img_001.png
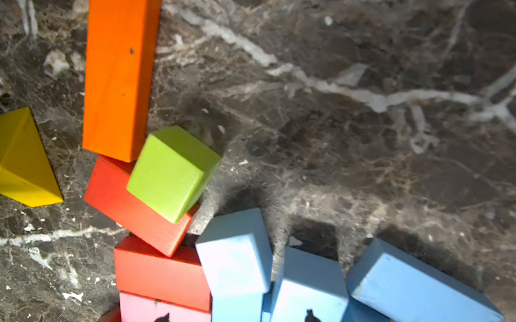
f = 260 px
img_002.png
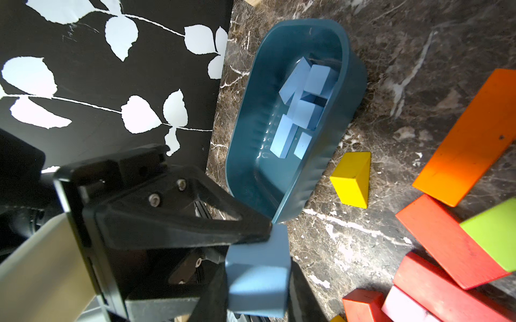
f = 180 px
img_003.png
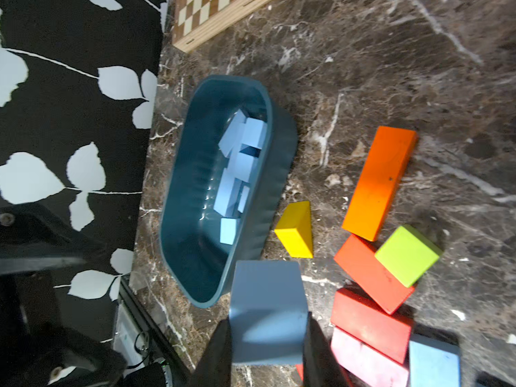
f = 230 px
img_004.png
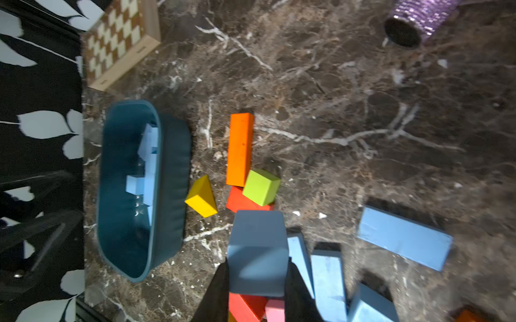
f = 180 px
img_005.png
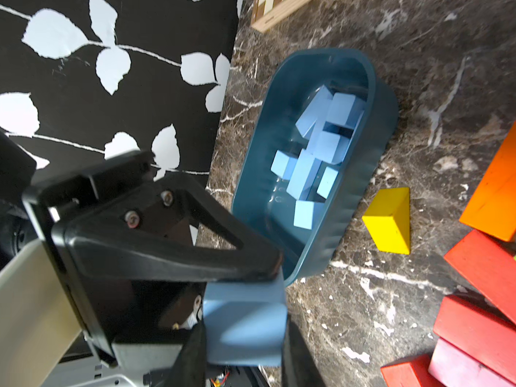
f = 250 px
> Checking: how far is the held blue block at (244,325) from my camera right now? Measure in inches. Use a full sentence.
The held blue block at (244,325) is at a depth of 3.5 inches.
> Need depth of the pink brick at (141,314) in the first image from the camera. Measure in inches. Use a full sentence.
The pink brick at (141,314) in the first image lies at roughly 6.1 inches from the camera.
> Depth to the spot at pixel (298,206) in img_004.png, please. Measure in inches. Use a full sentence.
The range from the camera to the spot at pixel (298,206) in img_004.png is 8.3 inches.
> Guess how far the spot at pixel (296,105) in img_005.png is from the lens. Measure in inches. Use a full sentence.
The z-distance from the camera to the spot at pixel (296,105) in img_005.png is 13.9 inches.
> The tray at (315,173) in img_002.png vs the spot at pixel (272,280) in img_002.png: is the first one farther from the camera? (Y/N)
Y
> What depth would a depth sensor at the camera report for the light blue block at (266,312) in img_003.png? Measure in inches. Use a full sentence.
Seen from the camera, the light blue block at (266,312) in img_003.png lies at a depth of 3.3 inches.
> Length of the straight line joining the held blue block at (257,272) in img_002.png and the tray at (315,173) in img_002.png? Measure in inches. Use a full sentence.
The tray at (315,173) in img_002.png lies at a distance from the held blue block at (257,272) in img_002.png of about 6.3 inches.
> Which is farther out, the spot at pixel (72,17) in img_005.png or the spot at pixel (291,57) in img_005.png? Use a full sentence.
As for the spot at pixel (72,17) in img_005.png and the spot at pixel (291,57) in img_005.png, the farther away is the spot at pixel (72,17) in img_005.png.
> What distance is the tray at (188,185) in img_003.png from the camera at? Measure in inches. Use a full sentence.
The tray at (188,185) in img_003.png appears at a camera distance of 13.7 inches.
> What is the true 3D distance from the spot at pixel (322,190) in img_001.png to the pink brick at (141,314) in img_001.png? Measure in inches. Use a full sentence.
The distance separating the spot at pixel (322,190) in img_001.png and the pink brick at (141,314) in img_001.png is roughly 5.2 inches.
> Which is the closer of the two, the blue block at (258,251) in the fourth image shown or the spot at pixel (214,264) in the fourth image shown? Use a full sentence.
Looking at the blue block at (258,251) in the fourth image shown and the spot at pixel (214,264) in the fourth image shown, the camera sits closer to the blue block at (258,251) in the fourth image shown.
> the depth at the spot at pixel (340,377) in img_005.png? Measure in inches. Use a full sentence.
The camera sees the spot at pixel (340,377) in img_005.png at a depth of 10.9 inches.
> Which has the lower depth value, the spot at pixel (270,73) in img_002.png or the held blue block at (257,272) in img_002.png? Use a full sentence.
Of the spot at pixel (270,73) in img_002.png and the held blue block at (257,272) in img_002.png, nearest the camera position is the held blue block at (257,272) in img_002.png.
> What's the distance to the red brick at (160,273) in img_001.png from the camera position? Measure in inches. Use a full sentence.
Measured from the camera, the red brick at (160,273) in img_001.png is 5.8 inches away.
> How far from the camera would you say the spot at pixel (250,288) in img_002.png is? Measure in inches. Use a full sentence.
Along the camera's viewing axis, the spot at pixel (250,288) in img_002.png is 3.3 inches out.
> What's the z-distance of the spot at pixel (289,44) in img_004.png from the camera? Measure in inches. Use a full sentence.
Judging by eye, the spot at pixel (289,44) in img_004.png is 8.7 inches from the camera.
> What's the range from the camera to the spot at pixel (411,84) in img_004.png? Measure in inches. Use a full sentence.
The spot at pixel (411,84) in img_004.png has a depth from the camera of 6.4 inches.
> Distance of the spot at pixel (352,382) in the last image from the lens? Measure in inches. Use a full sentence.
The spot at pixel (352,382) in the last image appears at a camera distance of 10.5 inches.
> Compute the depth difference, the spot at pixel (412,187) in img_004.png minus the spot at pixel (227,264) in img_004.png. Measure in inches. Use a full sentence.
The camera's distance to the spot at pixel (412,187) in img_004.png is greater than its distance to the spot at pixel (227,264) in img_004.png by 2.9 inches.
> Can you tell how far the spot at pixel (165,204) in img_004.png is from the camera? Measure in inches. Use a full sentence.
The spot at pixel (165,204) in img_004.png has a depth from the camera of 9.9 inches.
